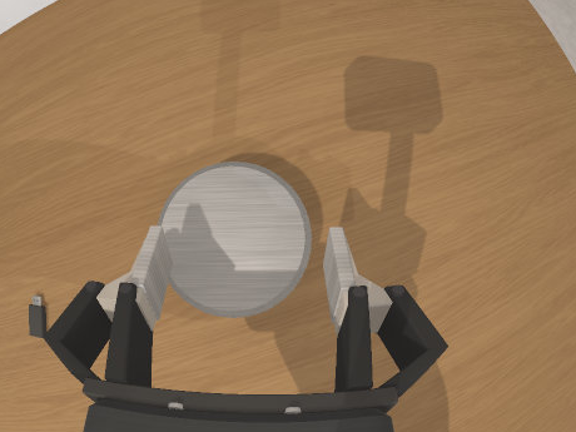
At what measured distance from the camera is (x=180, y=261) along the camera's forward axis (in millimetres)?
167

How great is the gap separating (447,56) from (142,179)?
26.1 cm

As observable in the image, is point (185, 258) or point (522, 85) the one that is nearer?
point (185, 258)

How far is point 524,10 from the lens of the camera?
261 mm

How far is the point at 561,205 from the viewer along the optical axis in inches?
8.79

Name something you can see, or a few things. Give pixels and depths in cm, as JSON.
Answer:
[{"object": "plug", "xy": [36, 318], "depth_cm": 18.0}, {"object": "can", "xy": [236, 239], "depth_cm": 17.0}]

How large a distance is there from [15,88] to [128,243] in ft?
0.644

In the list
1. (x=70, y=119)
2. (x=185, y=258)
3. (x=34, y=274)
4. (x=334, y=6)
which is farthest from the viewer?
(x=334, y=6)

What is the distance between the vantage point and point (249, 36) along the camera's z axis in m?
0.230

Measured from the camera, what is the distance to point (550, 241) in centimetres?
21.7

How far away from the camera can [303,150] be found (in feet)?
0.710

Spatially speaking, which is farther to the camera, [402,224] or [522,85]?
[522,85]

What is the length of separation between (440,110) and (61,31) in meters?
0.340

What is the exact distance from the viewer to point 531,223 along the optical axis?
218 mm

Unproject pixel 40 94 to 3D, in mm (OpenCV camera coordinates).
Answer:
(-210, -103, 214)

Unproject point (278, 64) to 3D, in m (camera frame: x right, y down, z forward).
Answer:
(-0.006, -0.111, 0.227)

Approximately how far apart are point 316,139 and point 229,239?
9.4 cm

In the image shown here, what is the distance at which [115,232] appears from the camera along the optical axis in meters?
0.201
